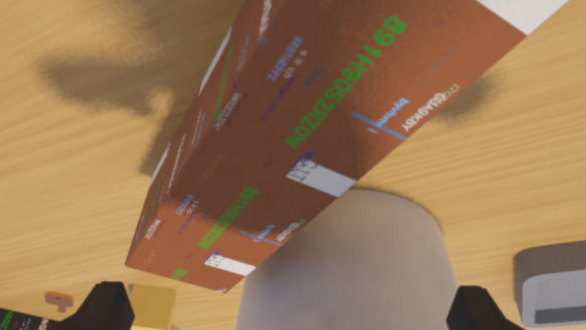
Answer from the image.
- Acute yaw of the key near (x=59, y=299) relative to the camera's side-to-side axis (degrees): 71°
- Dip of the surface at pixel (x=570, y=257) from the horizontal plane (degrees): 90°
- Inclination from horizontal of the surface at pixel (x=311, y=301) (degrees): 88°
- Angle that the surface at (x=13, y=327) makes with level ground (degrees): 90°
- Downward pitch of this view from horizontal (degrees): 40°
